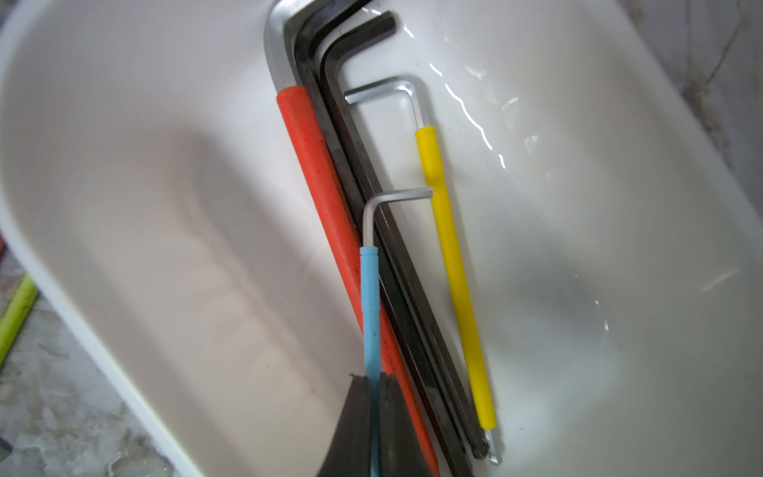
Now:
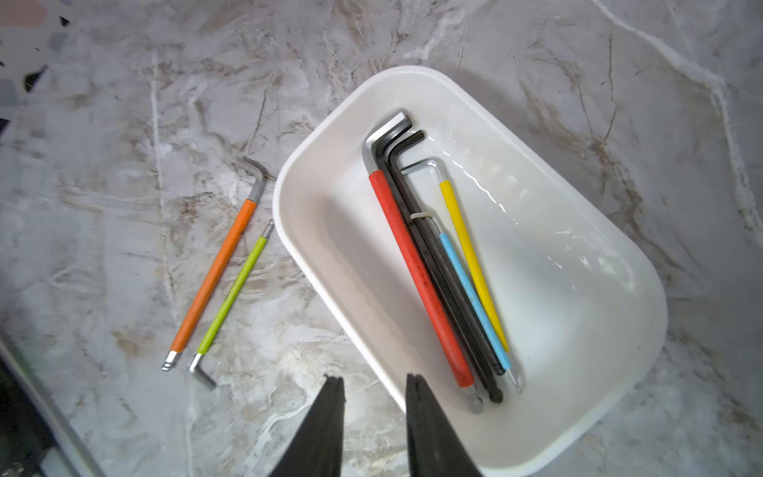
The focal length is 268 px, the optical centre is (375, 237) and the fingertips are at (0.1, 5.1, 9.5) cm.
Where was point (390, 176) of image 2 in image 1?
[321, 104]
